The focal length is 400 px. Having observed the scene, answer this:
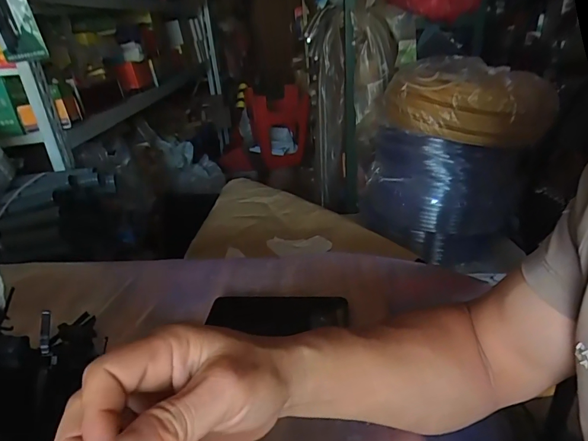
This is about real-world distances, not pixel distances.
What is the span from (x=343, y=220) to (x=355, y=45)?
1.590 ft

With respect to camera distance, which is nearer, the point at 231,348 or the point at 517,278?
the point at 231,348

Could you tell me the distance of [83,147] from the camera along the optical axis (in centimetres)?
103.3

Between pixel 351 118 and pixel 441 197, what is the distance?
471 mm

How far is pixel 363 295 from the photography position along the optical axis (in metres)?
0.500

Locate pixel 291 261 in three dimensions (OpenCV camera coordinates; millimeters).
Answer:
(-3, 58, 572)

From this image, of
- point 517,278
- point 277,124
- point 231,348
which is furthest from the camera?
point 277,124

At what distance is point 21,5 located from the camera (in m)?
0.714

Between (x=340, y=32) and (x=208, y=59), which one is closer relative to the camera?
(x=340, y=32)

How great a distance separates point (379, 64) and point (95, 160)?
813mm

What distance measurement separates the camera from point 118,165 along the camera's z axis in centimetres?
120.3

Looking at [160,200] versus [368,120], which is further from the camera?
[160,200]

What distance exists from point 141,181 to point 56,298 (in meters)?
0.824

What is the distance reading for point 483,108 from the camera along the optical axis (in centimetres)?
78.7

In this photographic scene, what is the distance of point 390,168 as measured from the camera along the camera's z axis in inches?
36.75

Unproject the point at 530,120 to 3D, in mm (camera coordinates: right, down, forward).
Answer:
(499, -212, 848)

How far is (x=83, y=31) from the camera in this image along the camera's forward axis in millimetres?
1023

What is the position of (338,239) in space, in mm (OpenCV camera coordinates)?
(111, 48, 993)

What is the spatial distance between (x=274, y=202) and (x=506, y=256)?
652 millimetres

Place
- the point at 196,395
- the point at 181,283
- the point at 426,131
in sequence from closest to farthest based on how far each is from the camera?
the point at 196,395, the point at 181,283, the point at 426,131

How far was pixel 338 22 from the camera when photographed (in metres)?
1.133

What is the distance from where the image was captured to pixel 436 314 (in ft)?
1.158

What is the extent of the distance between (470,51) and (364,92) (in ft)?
1.013
